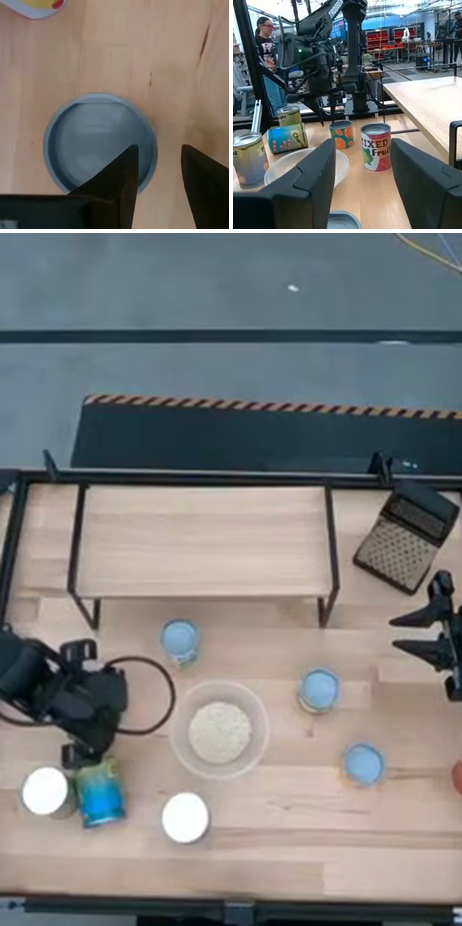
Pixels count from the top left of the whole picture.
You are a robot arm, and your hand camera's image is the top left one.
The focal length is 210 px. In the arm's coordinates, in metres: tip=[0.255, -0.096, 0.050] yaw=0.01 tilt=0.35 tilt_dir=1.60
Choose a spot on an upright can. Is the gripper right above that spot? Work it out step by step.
Upright can: pixel (99, 146)
Where the gripper would land: (153, 141)
Offset right in the image ≈ -0.043 m
Offset up in the image ≈ -0.004 m
Image right, in the arm's axes = (cos(yaw), sin(yaw)) = (cos(0.01), sin(0.01)) = (1.000, 0.010)
Image up, in the arm's axes = (-sin(yaw), cos(yaw)) = (-0.010, 1.000)
Move = offset right * image right + offset up * image up = -0.043 * (1.000, 0.010) + (-0.004) * (-0.010, 1.000) = (-0.043, -0.004) m
New position = tip + move = (0.255, -0.096) + (-0.043, -0.004) = (0.212, -0.100) m
Distance to move = sqrt((-0.043)^2 + (-0.004)^2) = 0.043 m
Lined up (within 0.02 m)? 0.043 >= 0.02, so no
